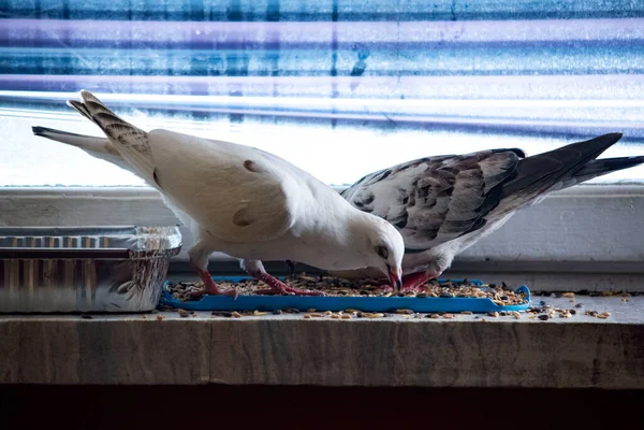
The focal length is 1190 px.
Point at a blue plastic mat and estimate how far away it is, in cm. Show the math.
Pixel: (335, 302)
Edge pixels: (161, 299), (528, 305)
Size in pixels = √((528 - 161)² + (305 - 299)²) = 367 px
Physical size ≈ 30.0 cm
Depth = focal length · physical size / size in pixels = 1190 · 30.0 / 367 = 97.3 cm
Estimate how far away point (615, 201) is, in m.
1.122
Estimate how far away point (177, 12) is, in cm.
114.9
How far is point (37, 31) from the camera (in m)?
1.146
